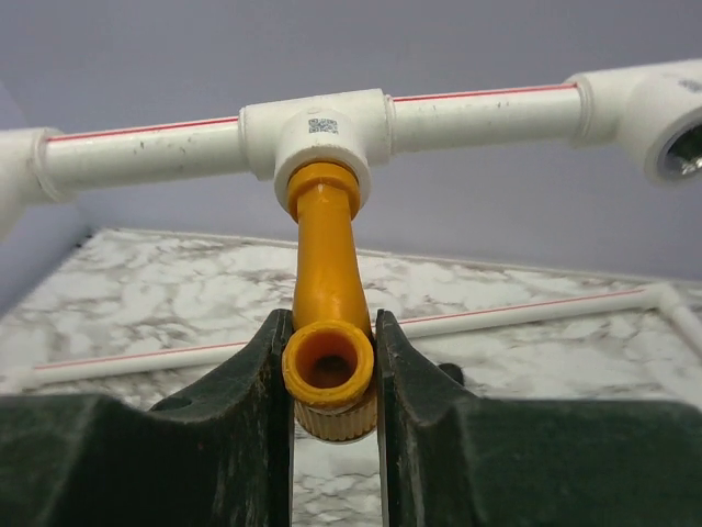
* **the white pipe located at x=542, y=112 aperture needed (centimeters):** 2
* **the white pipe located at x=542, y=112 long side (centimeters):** 8
